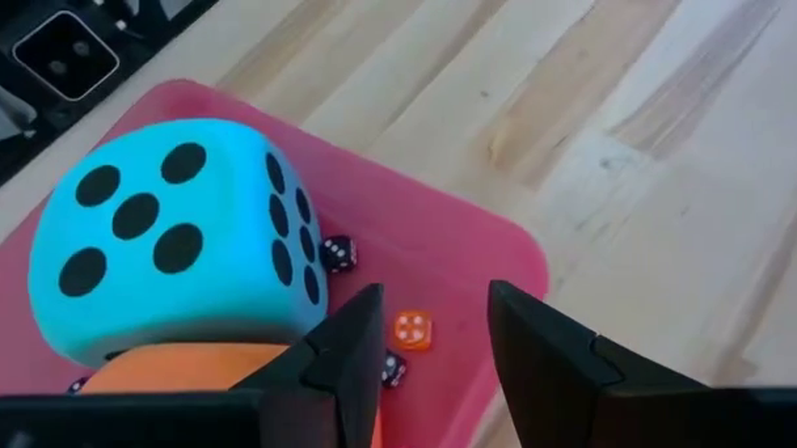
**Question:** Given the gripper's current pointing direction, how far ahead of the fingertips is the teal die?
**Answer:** 0.025 m

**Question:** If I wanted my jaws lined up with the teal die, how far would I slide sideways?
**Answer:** 0.081 m to the left

